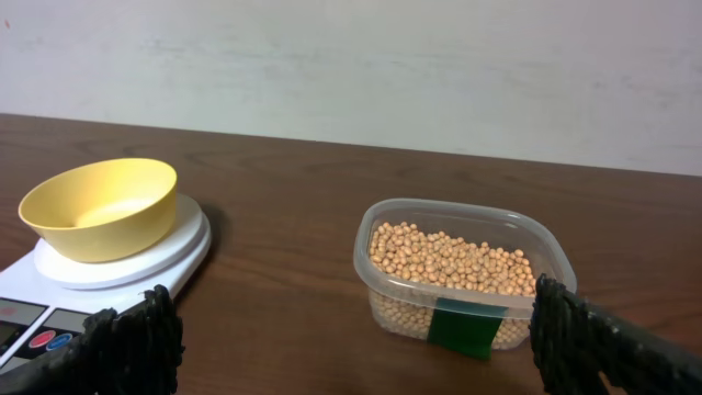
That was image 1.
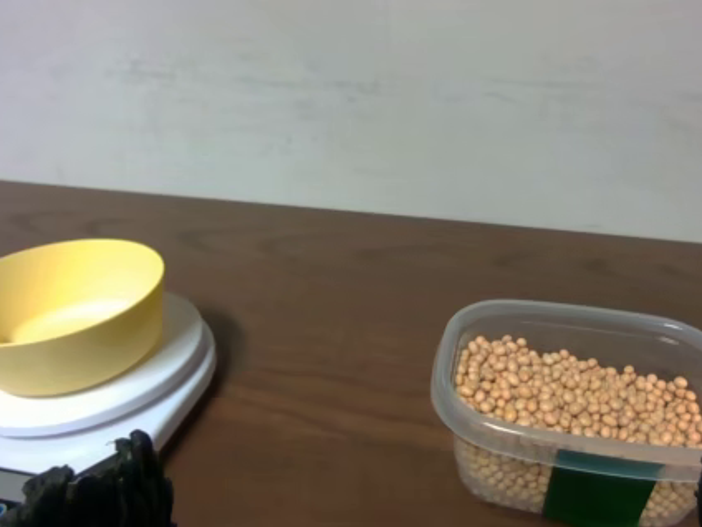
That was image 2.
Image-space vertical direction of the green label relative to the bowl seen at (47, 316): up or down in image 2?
down
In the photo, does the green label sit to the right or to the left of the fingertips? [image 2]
right
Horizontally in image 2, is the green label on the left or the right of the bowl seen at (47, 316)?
right
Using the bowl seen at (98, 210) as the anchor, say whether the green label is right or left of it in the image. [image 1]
right
